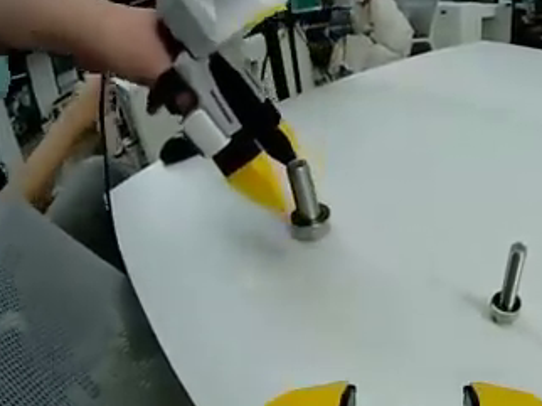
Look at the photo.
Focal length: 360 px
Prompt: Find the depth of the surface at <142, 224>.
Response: 43.4 cm.

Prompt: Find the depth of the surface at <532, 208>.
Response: 25.4 cm.

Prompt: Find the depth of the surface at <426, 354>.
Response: 18.3 cm.

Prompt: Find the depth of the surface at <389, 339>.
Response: 20.2 cm.

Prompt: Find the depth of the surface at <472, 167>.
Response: 33.4 cm.

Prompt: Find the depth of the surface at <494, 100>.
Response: 48.6 cm.

